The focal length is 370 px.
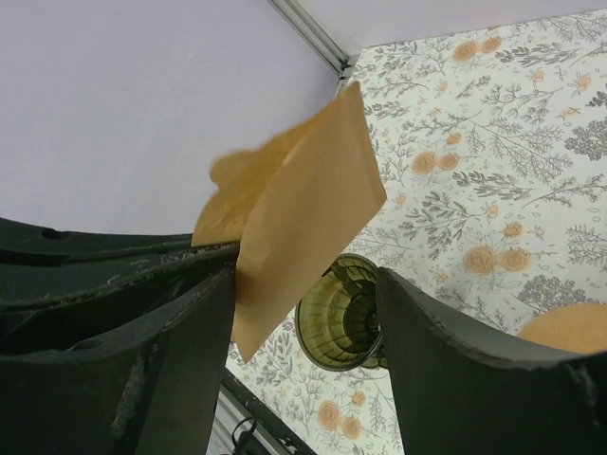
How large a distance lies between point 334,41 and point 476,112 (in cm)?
38.2

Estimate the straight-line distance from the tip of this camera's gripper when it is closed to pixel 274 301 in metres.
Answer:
0.02

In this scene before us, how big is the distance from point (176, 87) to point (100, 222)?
25.6 centimetres

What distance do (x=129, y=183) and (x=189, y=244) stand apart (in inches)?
20.73

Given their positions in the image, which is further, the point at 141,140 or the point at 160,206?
the point at 160,206

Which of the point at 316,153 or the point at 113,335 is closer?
the point at 113,335

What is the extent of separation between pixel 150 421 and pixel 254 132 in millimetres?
716

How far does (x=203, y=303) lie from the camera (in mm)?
107

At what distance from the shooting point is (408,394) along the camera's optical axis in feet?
0.34

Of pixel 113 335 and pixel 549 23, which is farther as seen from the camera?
pixel 549 23

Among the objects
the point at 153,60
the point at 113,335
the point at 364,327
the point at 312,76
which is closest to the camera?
the point at 113,335

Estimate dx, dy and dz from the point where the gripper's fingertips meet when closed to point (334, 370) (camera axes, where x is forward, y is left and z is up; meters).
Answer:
(0.170, -0.025, -0.100)

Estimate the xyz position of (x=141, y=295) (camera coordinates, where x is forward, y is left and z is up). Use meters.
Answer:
(0.138, 0.062, -0.024)

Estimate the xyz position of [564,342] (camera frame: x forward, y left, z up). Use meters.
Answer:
(0.210, -0.147, -0.063)

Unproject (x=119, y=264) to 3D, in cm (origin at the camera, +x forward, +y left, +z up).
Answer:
(13.4, 6.8, -1.2)

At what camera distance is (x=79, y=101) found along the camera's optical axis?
1.762 feet

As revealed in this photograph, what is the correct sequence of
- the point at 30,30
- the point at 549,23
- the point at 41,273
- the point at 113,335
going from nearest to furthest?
1. the point at 113,335
2. the point at 41,273
3. the point at 30,30
4. the point at 549,23

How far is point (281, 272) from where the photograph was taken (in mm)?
155

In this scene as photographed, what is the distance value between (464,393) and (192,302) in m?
0.07

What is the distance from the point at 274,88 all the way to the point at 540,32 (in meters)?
0.46

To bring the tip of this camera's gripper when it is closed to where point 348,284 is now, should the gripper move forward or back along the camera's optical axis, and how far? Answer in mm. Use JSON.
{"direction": "forward", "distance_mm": 241}

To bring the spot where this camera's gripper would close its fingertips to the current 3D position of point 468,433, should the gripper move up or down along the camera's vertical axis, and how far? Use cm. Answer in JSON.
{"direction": "down", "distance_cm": 1.8}

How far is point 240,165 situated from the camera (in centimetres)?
12.7

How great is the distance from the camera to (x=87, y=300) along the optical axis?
0.395 feet

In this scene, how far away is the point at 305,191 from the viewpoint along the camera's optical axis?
0.450 feet

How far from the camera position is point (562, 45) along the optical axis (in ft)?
1.64

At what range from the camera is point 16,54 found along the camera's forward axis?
48.0 centimetres
